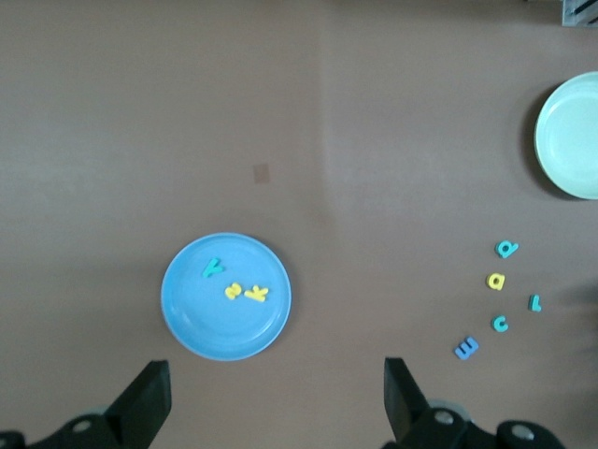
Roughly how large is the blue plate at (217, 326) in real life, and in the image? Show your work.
Actual size: about 19.8 cm
Opposite edges: (162, 296), (291, 296)
Size in the image = 291 - 162 = 129 px
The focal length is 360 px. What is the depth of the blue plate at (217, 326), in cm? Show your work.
Depth = focal length * actual size / size in the image = 360 * 19.8 / 129 = 55.3 cm
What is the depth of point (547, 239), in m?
0.594
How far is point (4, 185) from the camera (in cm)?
55.5
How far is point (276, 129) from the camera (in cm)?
56.6
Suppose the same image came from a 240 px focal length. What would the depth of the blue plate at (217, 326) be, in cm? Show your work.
Depth = focal length * actual size / size in the image = 240 * 19.8 / 129 = 36.8 cm
